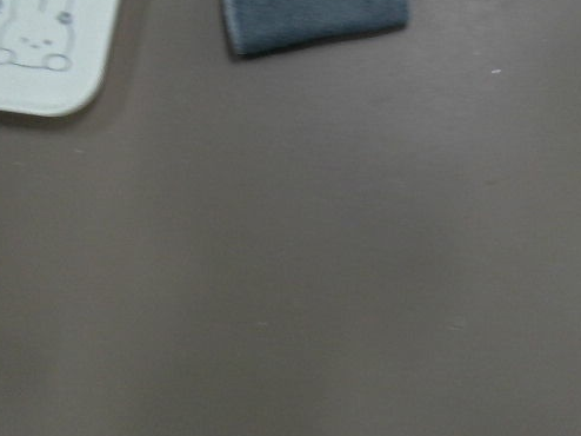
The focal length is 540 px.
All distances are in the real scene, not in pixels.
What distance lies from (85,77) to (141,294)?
0.500 feet

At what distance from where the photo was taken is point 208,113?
0.370 m

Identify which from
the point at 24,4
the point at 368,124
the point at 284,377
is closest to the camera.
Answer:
the point at 284,377

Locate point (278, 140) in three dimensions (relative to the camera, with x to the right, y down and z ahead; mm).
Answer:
(-8, -51, 364)

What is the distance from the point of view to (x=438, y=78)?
36.5 centimetres

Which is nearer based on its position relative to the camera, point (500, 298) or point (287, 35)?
point (500, 298)

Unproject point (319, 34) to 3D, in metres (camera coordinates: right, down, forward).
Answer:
(0.019, -0.123, 0.369)

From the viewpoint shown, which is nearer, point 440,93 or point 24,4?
point 440,93

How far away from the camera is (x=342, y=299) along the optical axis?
1.136ft

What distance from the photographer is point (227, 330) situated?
34.7cm

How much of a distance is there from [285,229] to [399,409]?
0.441 feet

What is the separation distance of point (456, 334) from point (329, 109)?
168 mm

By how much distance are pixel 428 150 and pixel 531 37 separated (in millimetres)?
105

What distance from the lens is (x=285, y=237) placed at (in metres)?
0.354

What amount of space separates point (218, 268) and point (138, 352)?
0.074m

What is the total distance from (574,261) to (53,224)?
0.340 m

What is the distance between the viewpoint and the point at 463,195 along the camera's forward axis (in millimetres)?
353

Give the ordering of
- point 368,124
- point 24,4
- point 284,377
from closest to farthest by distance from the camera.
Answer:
point 284,377 → point 368,124 → point 24,4

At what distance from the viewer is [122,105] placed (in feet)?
1.226

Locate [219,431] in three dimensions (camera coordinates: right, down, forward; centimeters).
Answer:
(-4.5, 13.4, 33.8)

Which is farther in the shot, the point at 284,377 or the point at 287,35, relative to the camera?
the point at 287,35

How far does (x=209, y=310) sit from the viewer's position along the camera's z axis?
1.148 ft

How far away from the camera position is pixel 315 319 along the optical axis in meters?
0.345
